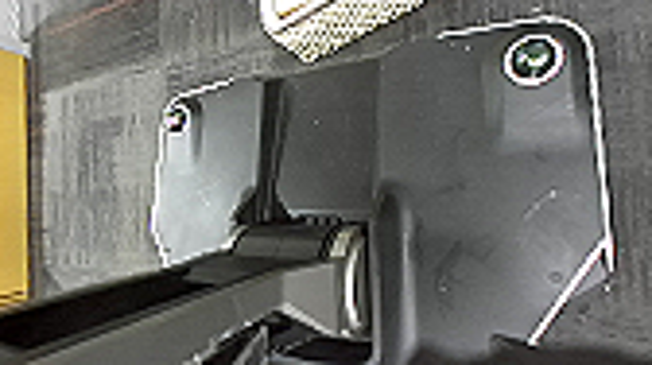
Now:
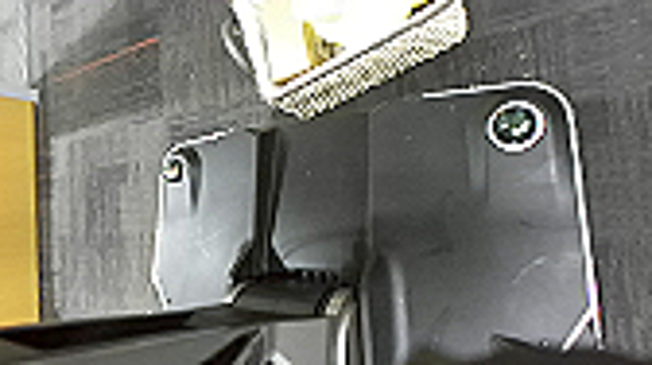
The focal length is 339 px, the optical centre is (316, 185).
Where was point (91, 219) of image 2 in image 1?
[83, 174]
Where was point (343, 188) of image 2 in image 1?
[352, 131]
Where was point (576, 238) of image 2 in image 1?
[591, 170]
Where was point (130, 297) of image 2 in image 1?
[124, 250]
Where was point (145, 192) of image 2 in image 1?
[141, 145]
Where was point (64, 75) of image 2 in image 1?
[57, 28]
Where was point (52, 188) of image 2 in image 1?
[43, 144]
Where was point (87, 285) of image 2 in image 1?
[79, 241]
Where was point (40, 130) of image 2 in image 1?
[32, 84]
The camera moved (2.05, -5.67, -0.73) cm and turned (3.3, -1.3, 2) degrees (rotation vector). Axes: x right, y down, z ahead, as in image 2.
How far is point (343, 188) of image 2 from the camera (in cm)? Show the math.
Same point in image 1: (352, 131)
Lens distortion: small
Corrected for the turn = (352, 131) rotated by (-3.3, 1.3, -2) degrees = (358, 149)
Shift in y = 149 - 188 = -39 px
Pixels from centre = 149 - 185 = -36 px
Depth = (focal length · move down - pixels from centre · move ahead) / shift = (339 · (-5.67) - (-36) · (-0.73)) / (-39) = (-1922.13 - 26.28) / (-39) = -1948.41 / (-39) = 50.0 cm
